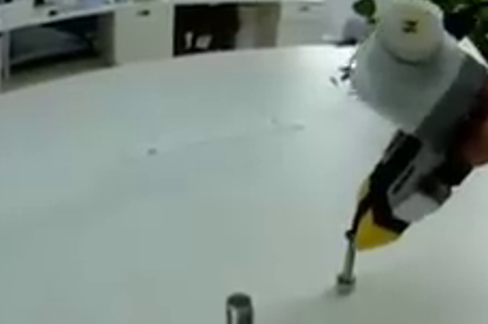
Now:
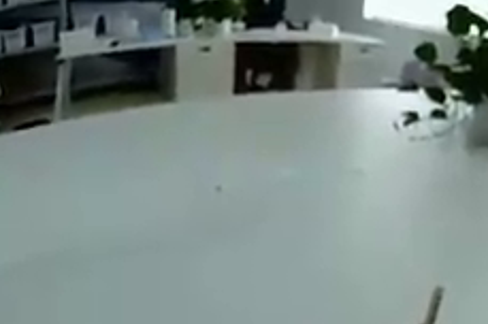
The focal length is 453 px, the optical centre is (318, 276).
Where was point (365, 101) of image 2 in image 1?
[304, 57]
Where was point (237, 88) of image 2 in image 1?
[176, 51]
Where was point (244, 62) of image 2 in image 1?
[183, 25]
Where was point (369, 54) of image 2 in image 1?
[309, 12]
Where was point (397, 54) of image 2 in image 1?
[338, 10]
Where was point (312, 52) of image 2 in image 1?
[252, 11]
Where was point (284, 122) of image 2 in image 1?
[222, 82]
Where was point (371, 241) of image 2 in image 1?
[307, 198]
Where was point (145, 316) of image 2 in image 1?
[79, 287]
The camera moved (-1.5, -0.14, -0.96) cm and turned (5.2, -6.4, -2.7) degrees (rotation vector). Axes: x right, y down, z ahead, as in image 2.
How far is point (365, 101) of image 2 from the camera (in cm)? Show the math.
In image 1: (304, 57)
Lens distortion: too large to triangulate
Depth by eye ≈ 124.6 cm
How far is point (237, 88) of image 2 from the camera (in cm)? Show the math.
In image 1: (176, 51)
Lens distortion: too large to triangulate
Depth by eye ≈ 381.6 cm
